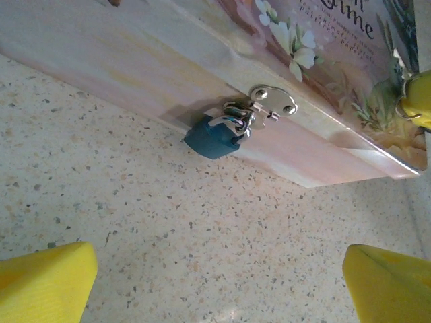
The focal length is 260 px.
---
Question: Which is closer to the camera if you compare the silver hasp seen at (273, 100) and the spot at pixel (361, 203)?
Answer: the silver hasp seen at (273, 100)

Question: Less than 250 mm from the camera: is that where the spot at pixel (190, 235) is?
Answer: yes

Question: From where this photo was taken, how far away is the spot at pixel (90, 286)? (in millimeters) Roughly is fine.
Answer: 91 mm

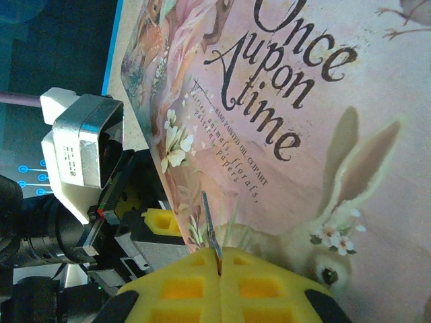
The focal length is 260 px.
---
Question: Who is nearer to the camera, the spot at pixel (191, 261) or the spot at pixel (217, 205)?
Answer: the spot at pixel (191, 261)

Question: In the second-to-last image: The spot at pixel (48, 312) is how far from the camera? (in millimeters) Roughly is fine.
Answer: 69 mm

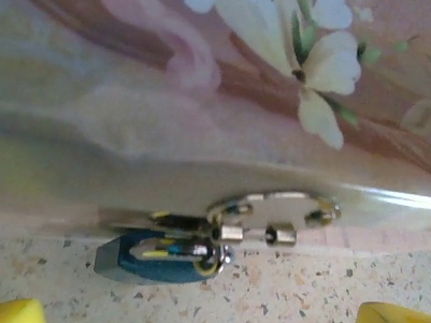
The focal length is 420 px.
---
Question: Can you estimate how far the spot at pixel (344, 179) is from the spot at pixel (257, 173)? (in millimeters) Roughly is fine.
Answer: 14 mm

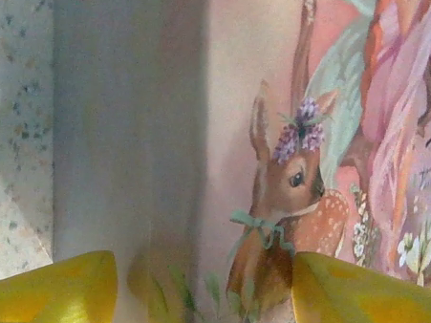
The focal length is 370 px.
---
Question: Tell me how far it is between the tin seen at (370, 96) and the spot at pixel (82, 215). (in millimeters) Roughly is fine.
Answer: 87 mm

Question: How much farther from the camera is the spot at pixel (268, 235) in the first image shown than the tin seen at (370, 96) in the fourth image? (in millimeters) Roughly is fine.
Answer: 93 mm

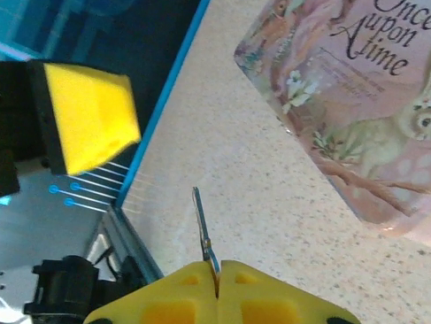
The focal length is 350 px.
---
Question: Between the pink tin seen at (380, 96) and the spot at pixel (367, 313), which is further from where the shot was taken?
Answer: the spot at pixel (367, 313)

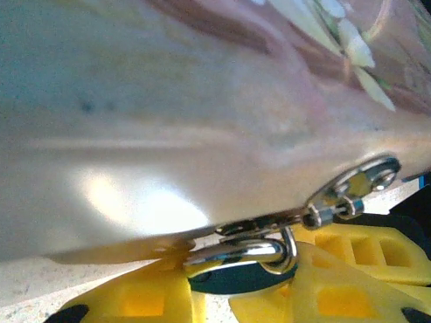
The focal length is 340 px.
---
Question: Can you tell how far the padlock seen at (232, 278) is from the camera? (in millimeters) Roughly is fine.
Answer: 80 mm

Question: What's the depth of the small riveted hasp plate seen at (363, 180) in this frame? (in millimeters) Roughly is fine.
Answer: 70 mm

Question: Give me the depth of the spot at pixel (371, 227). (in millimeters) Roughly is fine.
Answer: 119 mm

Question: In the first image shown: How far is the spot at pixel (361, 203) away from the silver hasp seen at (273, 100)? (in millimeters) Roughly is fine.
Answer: 208 mm

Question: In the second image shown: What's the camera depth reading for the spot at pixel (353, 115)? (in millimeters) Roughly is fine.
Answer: 74 mm

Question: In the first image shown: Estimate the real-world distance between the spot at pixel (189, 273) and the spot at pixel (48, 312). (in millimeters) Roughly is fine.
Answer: 94 mm

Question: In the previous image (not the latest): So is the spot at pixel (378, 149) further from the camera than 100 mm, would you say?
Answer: yes

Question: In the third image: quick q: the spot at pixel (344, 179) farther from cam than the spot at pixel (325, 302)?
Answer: no

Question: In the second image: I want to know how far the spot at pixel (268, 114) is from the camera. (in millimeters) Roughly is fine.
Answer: 98 mm

